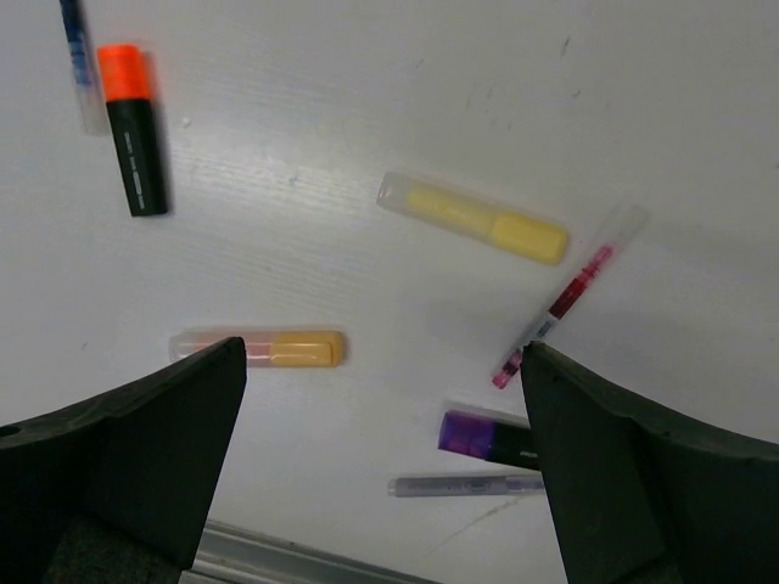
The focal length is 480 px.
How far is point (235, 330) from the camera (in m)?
0.327
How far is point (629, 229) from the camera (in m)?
0.293
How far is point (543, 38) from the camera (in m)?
0.281
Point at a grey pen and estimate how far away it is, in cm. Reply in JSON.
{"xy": [482, 486], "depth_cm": 32.0}
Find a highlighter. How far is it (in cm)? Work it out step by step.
Location: (477, 218)
Edge pixels: (381, 185), (565, 249)
Span in the image = sqrt((565 - 381)**2 + (249 - 185)**2) = 195 px
Real span ~ 11.9 cm
Depth = focal length * real span / span in the image = 480 * 11.9 / 195 = 29.3 cm
